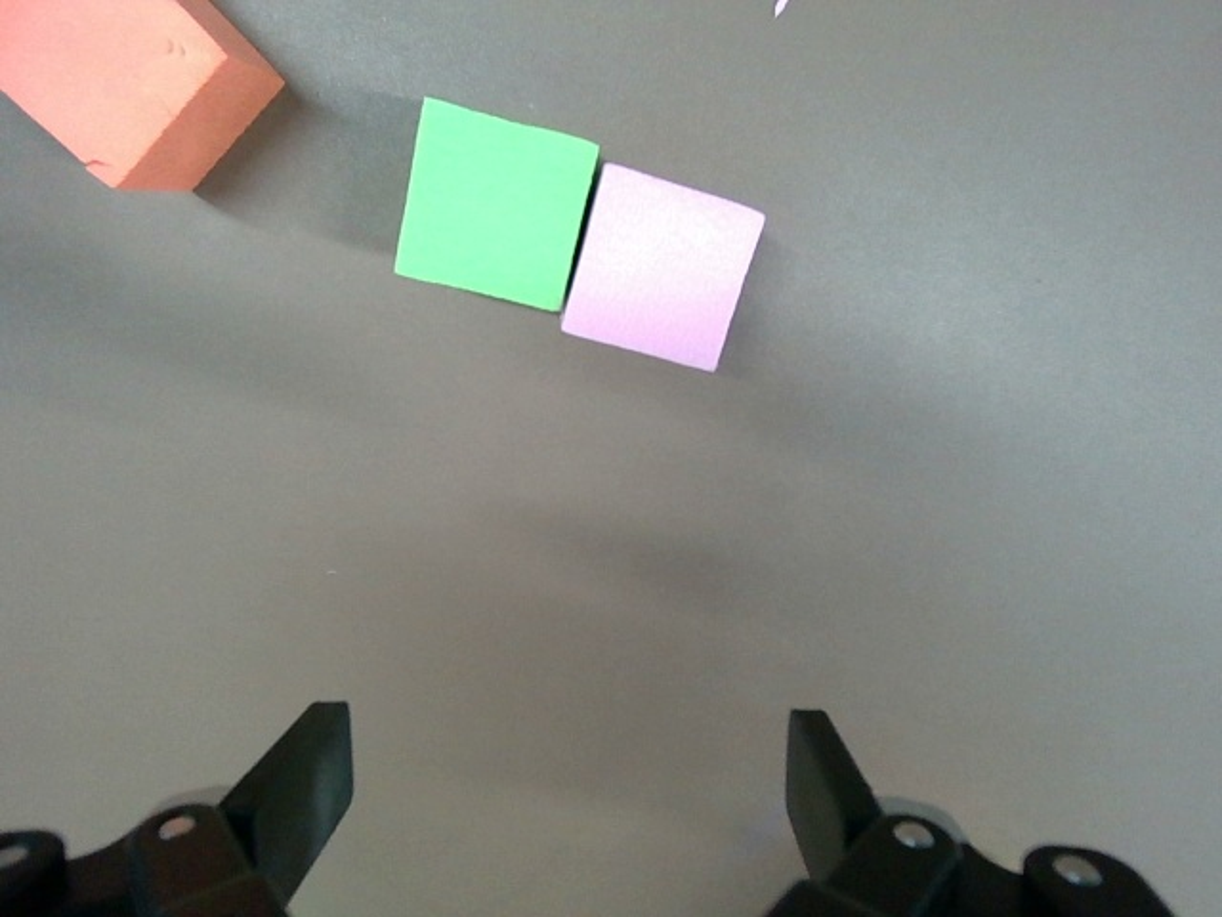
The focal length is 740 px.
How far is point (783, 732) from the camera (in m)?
0.427
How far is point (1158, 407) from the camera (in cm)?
38.1
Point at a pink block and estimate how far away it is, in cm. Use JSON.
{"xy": [669, 249], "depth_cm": 26.4}
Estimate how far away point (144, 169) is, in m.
0.245
